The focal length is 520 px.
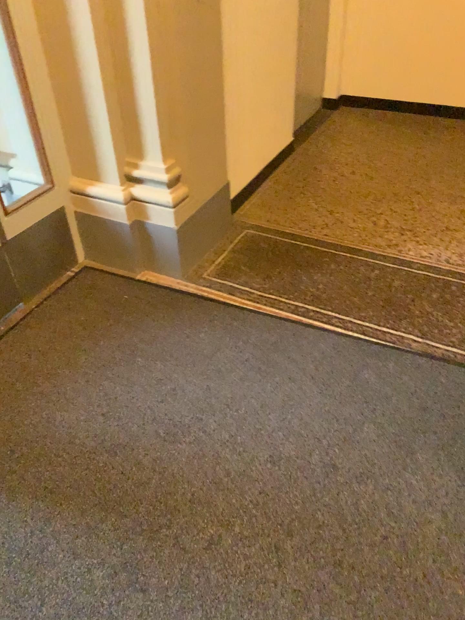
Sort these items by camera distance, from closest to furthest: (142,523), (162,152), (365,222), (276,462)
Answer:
(142,523) → (276,462) → (162,152) → (365,222)

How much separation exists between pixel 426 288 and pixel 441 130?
2.06 m

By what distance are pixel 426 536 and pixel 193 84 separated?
192 centimetres

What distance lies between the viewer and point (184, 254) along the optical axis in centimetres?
248

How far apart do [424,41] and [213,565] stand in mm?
3923

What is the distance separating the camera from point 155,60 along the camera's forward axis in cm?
198

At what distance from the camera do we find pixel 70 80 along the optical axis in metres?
2.07

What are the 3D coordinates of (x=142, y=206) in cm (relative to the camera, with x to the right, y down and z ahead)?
(-40, -47, 232)

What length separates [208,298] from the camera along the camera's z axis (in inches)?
91.7

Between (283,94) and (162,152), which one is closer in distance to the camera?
(162,152)

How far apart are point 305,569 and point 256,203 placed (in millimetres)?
2098

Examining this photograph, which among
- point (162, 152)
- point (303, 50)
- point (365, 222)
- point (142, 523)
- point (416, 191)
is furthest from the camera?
point (303, 50)

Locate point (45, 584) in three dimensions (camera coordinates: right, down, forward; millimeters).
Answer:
(-497, 731, 1383)

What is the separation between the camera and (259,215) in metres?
2.91

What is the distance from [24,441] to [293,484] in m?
0.91

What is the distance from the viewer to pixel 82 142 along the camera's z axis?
88.0 inches

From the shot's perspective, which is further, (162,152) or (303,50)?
(303,50)

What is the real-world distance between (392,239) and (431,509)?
5.01ft

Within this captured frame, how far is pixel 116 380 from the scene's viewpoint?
6.40 feet

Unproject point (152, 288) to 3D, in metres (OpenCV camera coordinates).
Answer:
(-0.37, -0.10, 2.40)

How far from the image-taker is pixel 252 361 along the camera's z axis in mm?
2011

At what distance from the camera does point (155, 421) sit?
70.6 inches

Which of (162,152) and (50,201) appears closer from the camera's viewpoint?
(162,152)
